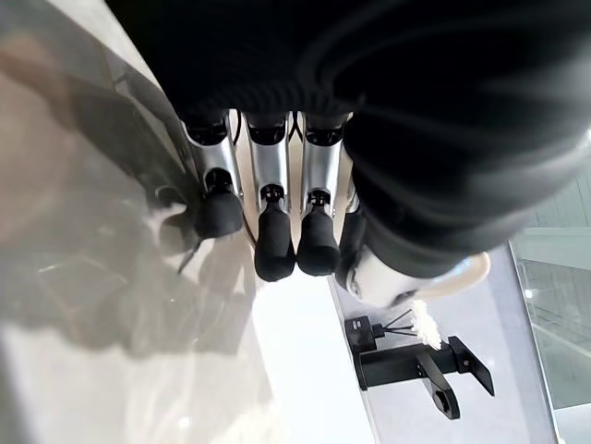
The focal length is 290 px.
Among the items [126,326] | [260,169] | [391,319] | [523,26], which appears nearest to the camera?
[523,26]

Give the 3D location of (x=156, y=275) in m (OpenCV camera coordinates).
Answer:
(-0.056, 0.014, 0.114)

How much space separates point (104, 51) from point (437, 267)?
14.2 centimetres

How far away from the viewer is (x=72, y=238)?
8.9 centimetres

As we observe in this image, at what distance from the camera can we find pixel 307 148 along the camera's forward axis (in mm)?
119

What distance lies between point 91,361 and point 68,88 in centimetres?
8.9

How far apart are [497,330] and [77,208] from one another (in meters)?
0.673

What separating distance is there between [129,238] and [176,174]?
0.124ft

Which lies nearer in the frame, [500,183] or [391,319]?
[500,183]

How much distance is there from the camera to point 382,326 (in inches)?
20.52

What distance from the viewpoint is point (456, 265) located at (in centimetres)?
8.7

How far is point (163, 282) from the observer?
0.116 metres

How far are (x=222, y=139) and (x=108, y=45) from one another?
56 millimetres

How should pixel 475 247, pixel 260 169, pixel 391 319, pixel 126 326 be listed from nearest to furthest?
pixel 475 247 → pixel 126 326 → pixel 260 169 → pixel 391 319

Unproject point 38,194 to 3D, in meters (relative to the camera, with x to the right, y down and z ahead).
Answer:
(-0.075, -0.013, 0.083)

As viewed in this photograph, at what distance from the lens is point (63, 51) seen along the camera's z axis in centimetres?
9.5

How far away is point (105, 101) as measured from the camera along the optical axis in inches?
4.15

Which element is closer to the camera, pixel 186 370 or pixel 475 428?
pixel 186 370

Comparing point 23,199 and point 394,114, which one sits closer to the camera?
point 394,114

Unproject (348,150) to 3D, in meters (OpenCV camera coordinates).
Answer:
(0.013, -0.023, 0.074)

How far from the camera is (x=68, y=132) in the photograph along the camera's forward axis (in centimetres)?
9.3

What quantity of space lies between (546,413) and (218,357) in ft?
2.383

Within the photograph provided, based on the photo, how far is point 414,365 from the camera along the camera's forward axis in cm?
46.1
